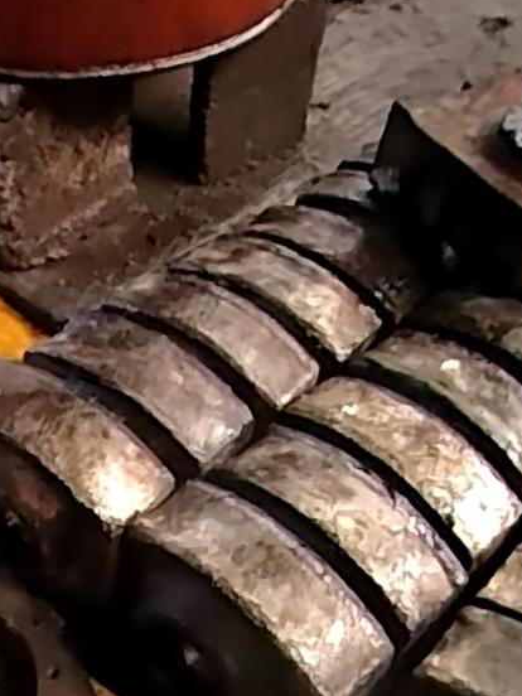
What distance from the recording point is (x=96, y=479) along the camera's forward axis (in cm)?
49.3

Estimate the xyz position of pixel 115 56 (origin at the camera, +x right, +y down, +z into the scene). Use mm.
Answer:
(-126, -247, 771)

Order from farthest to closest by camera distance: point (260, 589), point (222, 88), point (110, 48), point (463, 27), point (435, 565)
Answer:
point (463, 27) → point (222, 88) → point (110, 48) → point (435, 565) → point (260, 589)

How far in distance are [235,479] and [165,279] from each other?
18.8cm

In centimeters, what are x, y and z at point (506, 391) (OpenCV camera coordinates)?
(16.1, 3.0, 58.3)

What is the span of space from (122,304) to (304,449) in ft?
0.601

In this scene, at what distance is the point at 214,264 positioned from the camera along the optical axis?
0.661m

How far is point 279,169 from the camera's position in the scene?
3.429 ft

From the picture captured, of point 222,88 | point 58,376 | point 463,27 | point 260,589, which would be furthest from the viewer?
point 463,27

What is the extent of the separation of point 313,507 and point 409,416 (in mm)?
100

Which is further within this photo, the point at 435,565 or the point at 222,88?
the point at 222,88

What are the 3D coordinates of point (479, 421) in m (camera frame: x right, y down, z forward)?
(0.140, 0.049, 0.563)

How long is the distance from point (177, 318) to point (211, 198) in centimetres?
40.9

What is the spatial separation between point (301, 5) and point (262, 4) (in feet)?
0.472

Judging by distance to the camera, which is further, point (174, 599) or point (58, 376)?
point (58, 376)

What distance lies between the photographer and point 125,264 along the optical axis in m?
0.875

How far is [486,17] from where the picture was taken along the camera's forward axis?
53.94 inches

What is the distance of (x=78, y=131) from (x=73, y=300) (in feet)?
0.531

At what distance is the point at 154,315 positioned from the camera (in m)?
0.605

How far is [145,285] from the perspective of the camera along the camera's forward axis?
0.635 meters

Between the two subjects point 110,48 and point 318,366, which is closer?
point 318,366

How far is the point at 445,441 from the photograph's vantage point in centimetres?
54.3

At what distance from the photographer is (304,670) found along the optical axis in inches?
16.66
